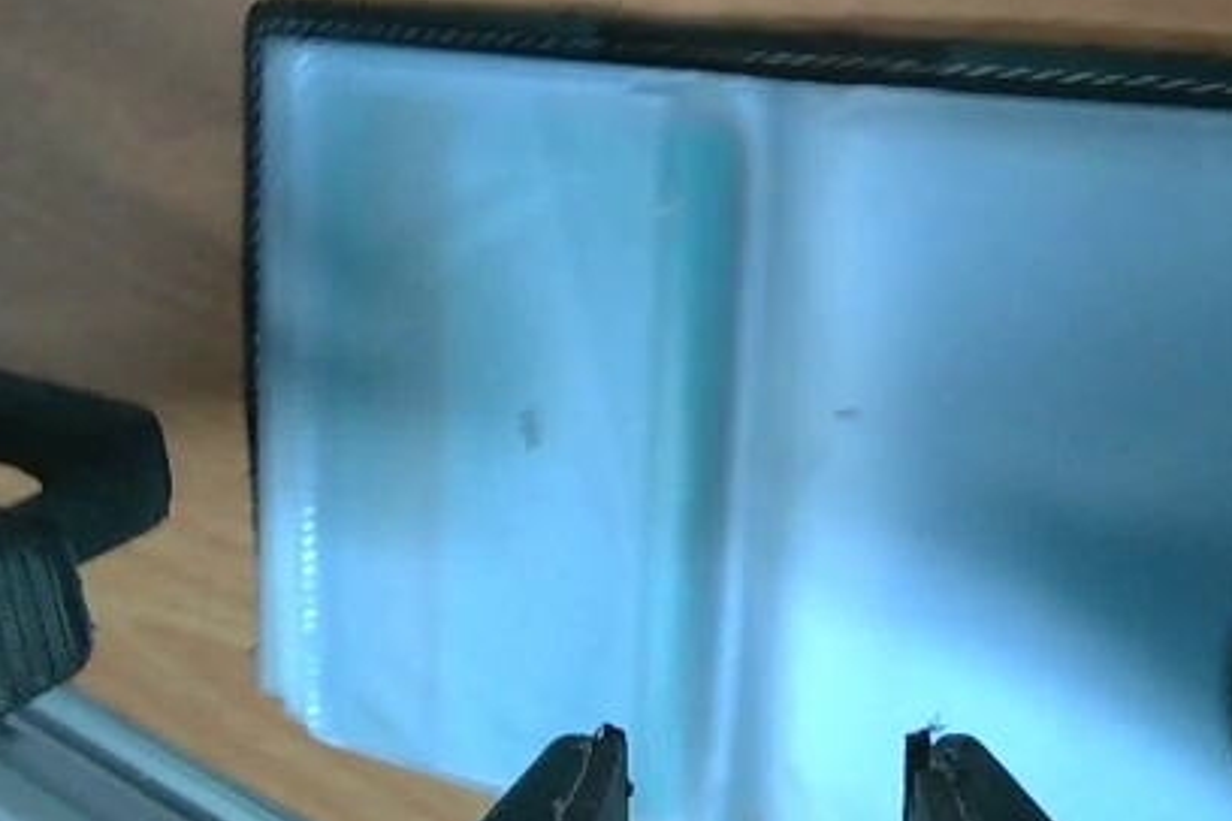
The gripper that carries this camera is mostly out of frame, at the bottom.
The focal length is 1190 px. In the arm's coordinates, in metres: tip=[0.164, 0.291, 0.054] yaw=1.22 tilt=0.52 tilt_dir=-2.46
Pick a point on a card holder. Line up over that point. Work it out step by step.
Card holder: at (777, 402)
Spot straight below the gripper: (915, 636)
Gap right in the picture ≈ -0.016 m
Gap up in the picture ≈ 0.024 m
Picture right, in the arm's axes = (cos(yaw), sin(yaw)) = (cos(1.22), sin(1.22)) = (0.344, 0.939)
Picture up, in the arm's axes = (-sin(yaw), cos(yaw)) = (-0.939, 0.344)
Move = gap right * picture right + gap up * picture up = -0.016 * (0.344, 0.939) + 0.024 * (-0.939, 0.344) = (-0.028, -0.007) m
Goal = tip + move = (0.164, 0.291) + (-0.028, -0.007) = (0.136, 0.284) m
Length of the move = sqrt((-0.028)^2 + (-0.007)^2) = 0.029 m
Lined up already (within 0.02 m)? 0.029 >= 0.02, so no
